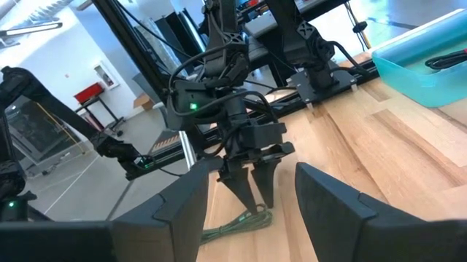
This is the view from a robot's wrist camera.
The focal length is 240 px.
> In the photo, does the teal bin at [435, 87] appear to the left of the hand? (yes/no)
No.
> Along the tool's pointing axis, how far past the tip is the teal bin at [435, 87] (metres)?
0.274
